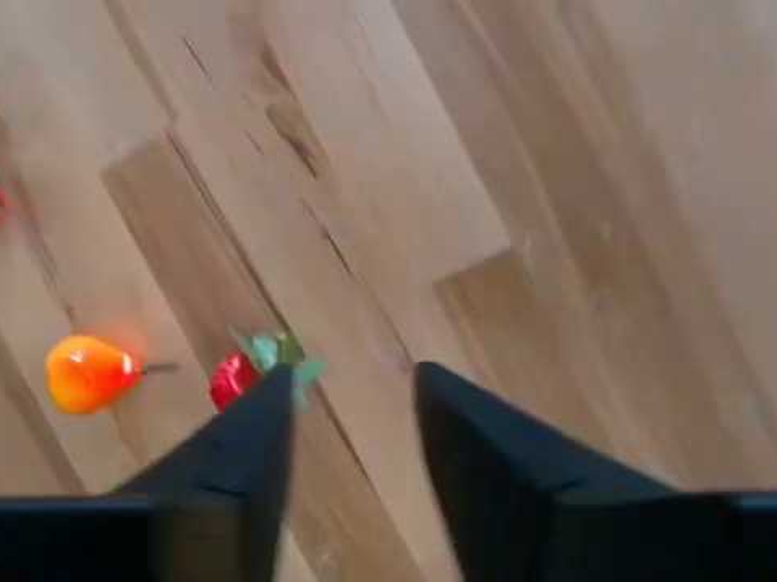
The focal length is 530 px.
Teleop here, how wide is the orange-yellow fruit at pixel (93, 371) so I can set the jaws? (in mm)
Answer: ~30 mm.
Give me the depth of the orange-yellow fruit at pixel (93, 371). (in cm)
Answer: ~21 cm.
